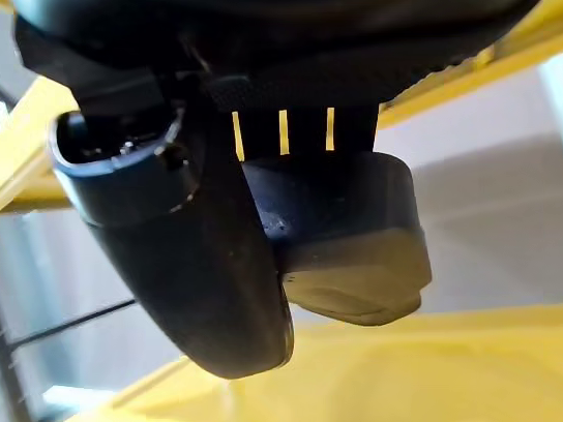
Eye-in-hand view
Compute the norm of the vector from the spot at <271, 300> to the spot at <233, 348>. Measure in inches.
Around 0.6 in
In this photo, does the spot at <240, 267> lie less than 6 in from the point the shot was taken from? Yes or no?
Yes
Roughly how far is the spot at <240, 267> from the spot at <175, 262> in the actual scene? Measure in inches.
Around 0.5 in
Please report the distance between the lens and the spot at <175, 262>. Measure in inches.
Around 2.4 in
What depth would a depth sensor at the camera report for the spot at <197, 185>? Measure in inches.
Around 2.1 in
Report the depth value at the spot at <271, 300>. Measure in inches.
Around 2.9 in
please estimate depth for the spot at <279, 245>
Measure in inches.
Around 3.4 in
